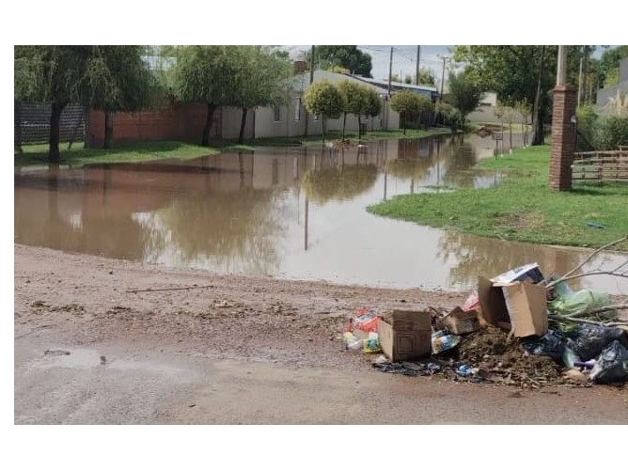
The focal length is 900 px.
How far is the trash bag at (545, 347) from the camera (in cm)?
676.6
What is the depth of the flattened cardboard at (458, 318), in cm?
703.9
